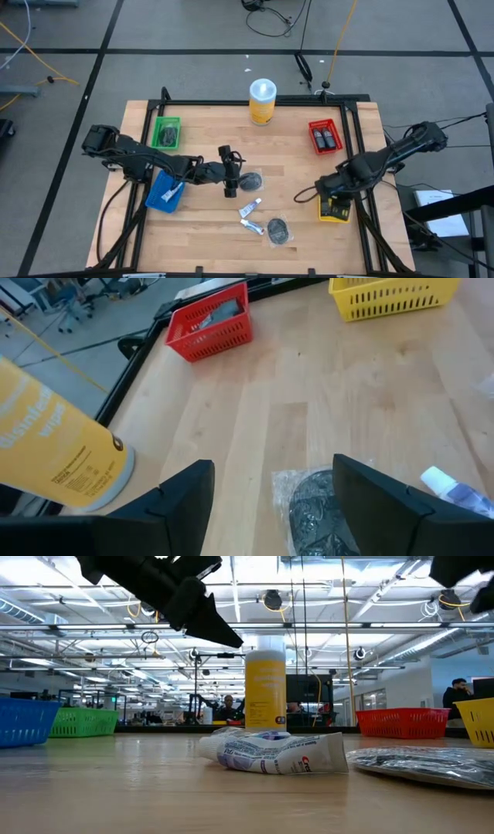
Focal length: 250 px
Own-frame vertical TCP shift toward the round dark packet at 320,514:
down
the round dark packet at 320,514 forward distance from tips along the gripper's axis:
84 mm
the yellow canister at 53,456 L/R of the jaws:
left
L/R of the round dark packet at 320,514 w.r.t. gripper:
right
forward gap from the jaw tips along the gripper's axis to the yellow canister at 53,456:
134 mm
